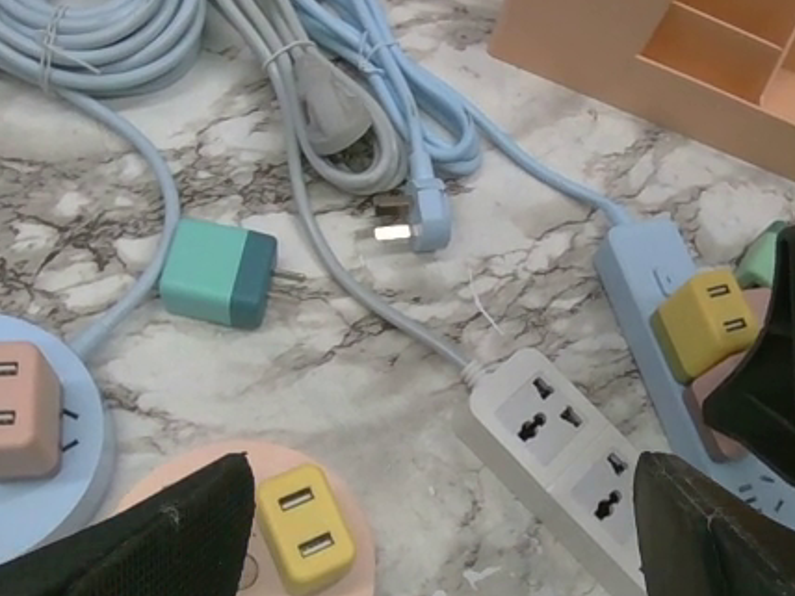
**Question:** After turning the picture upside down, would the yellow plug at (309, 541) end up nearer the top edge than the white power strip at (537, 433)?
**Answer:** Yes

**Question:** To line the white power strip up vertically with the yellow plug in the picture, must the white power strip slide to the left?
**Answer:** Yes

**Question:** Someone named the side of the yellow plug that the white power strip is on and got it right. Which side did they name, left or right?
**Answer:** Right

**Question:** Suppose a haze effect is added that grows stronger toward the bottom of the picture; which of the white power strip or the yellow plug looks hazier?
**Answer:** The yellow plug

